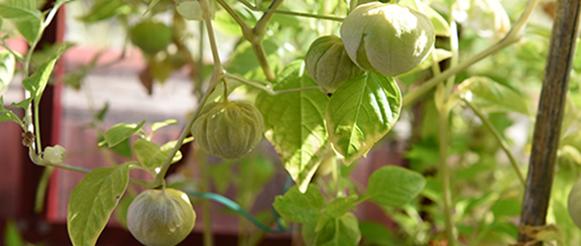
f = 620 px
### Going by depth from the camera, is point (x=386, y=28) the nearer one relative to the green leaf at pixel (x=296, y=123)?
yes

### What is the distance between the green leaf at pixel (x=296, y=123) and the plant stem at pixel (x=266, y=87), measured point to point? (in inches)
1.1

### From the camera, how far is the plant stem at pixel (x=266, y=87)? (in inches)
14.2

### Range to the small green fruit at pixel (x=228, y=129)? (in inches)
12.8

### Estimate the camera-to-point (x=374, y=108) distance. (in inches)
12.5

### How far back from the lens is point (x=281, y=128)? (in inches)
14.1

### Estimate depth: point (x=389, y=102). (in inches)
12.6

